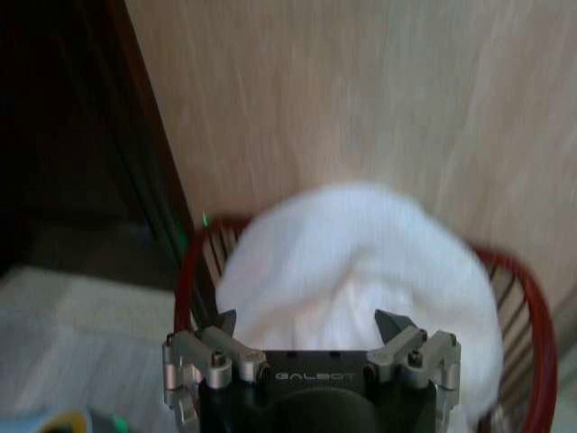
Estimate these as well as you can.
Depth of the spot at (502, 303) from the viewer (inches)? Close to 14.2 in.
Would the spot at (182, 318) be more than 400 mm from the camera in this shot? no
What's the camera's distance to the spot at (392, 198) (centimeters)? The camera is 32.4 cm from the spot at (392, 198).
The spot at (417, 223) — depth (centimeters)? Around 32.0 cm.
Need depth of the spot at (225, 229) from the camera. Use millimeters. 391 mm.
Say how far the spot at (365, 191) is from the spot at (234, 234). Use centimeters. It comes to 17.5 cm.
